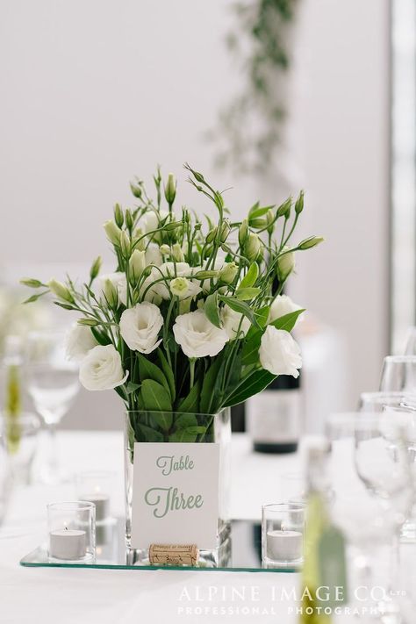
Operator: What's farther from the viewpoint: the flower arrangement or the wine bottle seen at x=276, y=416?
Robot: the wine bottle
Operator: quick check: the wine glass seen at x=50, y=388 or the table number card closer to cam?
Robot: the table number card
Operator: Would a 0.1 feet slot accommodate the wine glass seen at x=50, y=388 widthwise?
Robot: no
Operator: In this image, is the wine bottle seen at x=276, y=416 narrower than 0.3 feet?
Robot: yes
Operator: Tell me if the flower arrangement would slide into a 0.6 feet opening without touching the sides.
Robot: no
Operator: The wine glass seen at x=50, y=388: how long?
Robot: 0.6 feet
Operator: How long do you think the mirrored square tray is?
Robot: 0.9 feet
